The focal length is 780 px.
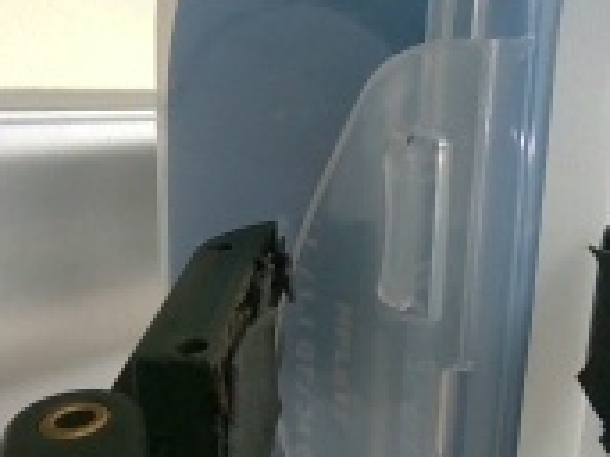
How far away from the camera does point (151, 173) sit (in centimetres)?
26.4

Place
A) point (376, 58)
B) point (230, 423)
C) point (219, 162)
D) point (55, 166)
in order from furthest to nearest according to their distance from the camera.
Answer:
point (55, 166), point (219, 162), point (376, 58), point (230, 423)

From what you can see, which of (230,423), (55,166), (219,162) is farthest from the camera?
(55,166)

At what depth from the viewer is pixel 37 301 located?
0.211 metres

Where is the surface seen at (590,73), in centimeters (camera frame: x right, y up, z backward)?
(4.3, 2.3, -11.3)

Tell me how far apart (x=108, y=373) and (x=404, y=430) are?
12.5 cm

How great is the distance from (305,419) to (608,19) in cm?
8.0

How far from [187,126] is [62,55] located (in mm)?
118

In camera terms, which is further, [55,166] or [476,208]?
[55,166]

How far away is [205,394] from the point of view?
0.076m

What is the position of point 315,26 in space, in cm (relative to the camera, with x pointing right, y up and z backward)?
(0.2, 3.1, -12.0)

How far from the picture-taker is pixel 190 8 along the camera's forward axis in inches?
5.73

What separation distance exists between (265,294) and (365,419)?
1.09 inches

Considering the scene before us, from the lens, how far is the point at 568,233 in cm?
10.9

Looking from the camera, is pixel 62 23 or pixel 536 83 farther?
pixel 62 23

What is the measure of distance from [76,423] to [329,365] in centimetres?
5.3

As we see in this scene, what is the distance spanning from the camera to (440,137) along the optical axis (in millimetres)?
94

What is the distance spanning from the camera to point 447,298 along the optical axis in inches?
3.78

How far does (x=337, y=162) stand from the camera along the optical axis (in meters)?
0.112

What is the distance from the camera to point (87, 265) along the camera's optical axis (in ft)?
0.745

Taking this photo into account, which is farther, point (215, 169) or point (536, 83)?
point (215, 169)

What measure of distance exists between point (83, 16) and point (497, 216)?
21.4 cm

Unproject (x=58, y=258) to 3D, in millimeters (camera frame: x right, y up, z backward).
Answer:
(-68, -9, -223)
